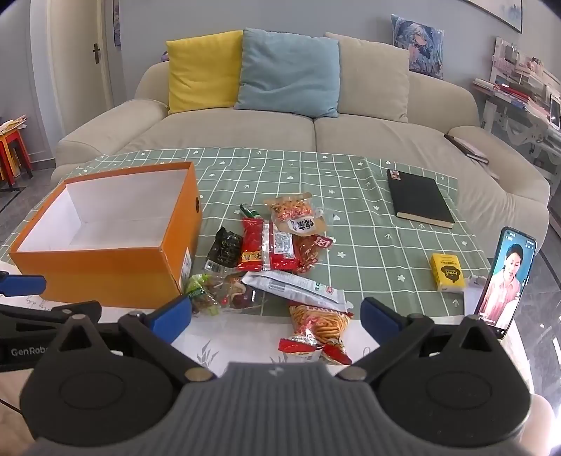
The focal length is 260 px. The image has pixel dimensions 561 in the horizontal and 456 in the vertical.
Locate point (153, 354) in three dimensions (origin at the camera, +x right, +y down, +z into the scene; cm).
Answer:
(-3.4, 3.3, 6.2)

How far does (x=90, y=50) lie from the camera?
1.698m

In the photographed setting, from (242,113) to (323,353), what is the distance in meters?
0.979

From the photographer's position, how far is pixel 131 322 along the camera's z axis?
0.257 feet

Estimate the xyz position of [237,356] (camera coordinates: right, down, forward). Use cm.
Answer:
(-4.7, 14.3, 28.9)

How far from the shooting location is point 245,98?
101.4 cm

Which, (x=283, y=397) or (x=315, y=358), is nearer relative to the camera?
(x=283, y=397)

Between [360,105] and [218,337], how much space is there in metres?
1.090

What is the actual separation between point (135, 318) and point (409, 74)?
1.454 metres

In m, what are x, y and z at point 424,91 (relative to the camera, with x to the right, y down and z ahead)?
(0.753, -0.740, 1.035)

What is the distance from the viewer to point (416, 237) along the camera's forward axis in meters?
0.454

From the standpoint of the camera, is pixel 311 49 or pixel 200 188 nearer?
pixel 200 188

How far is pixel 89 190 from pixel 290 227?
1.300 ft

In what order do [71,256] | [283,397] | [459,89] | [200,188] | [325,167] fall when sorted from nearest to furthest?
1. [283,397]
2. [71,256]
3. [200,188]
4. [325,167]
5. [459,89]

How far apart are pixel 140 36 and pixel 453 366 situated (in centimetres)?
187.8

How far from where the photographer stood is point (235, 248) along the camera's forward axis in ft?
1.299

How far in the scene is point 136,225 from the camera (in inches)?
18.24

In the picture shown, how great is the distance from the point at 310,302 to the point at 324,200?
0.278 metres

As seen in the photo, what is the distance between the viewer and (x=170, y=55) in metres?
0.978

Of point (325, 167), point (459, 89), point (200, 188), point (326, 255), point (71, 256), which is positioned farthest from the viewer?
point (459, 89)

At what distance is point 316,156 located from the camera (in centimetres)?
71.2

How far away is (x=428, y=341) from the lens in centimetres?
7.5

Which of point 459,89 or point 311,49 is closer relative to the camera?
point 311,49
